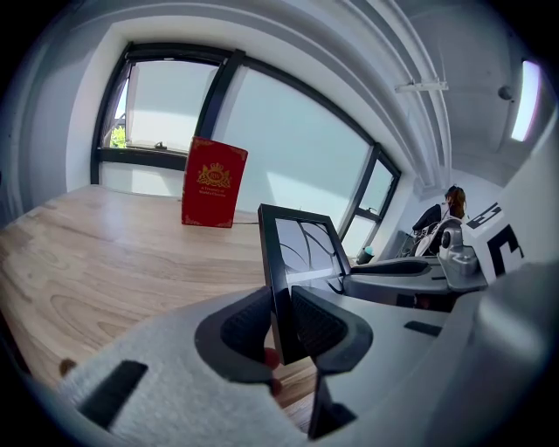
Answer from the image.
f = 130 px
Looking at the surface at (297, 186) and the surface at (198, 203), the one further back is the surface at (297, 186).
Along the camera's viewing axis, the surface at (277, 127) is ninety-two centimetres out.
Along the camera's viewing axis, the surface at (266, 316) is ten centimetres out.
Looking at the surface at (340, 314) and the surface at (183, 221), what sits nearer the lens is the surface at (340, 314).
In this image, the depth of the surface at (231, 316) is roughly six centimetres.
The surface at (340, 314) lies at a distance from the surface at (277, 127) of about one hundred nineteen centimetres.
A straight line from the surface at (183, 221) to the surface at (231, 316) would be forty-two centimetres long.
